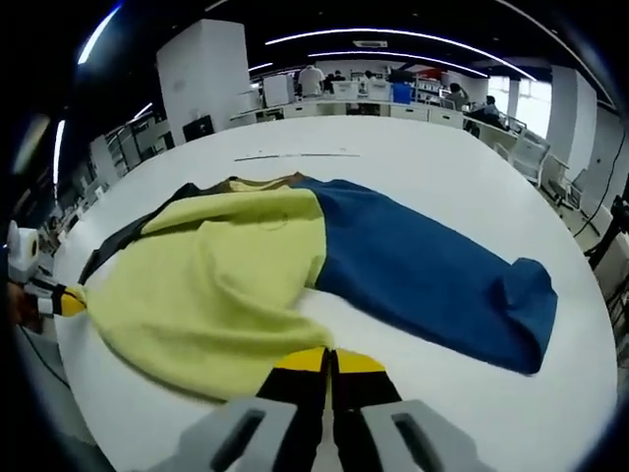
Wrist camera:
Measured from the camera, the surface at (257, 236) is 20 centimetres away.
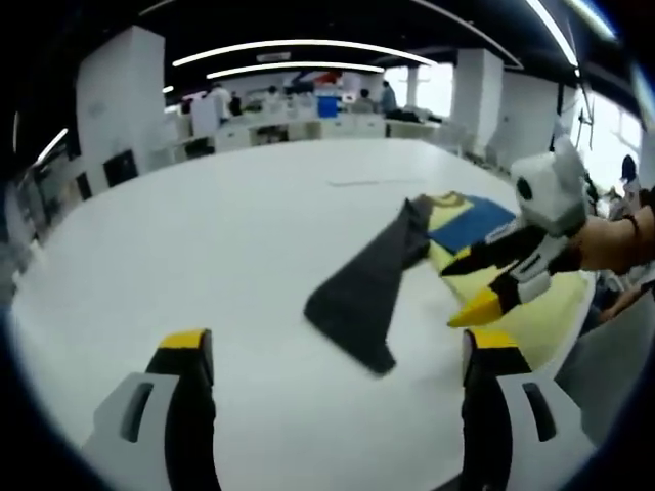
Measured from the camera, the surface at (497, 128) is 287 centimetres away.
